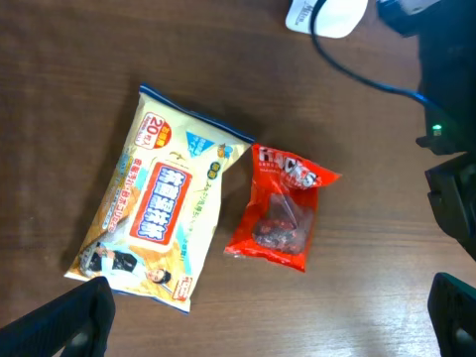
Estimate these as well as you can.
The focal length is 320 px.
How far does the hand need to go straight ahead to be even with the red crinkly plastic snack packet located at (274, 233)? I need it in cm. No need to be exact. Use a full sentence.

Ignoring sideways offset, the red crinkly plastic snack packet located at (274, 233) is ahead of the fingertips along the approach axis by 23 centimeters.

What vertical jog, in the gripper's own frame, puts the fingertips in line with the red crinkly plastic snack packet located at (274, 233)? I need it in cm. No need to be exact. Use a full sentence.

The TCP, moving up or down in the gripper's own frame to center on the red crinkly plastic snack packet located at (274, 233), needs to go 14 centimeters down.

